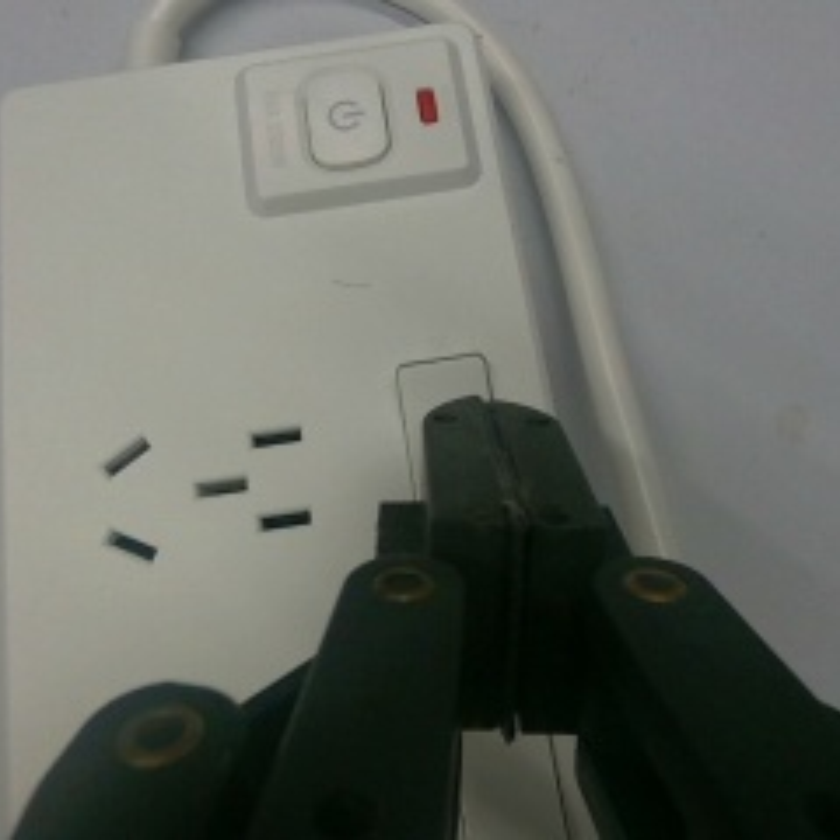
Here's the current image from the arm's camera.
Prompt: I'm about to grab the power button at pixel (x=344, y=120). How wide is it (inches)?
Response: My estimate is 0.5 inches.

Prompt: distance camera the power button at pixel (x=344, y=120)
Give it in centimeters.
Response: 12.5 centimeters.

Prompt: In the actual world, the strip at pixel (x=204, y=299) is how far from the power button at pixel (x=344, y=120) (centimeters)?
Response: About 3.7 centimeters apart.

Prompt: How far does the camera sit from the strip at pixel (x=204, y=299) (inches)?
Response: Looks like 4.8 inches.

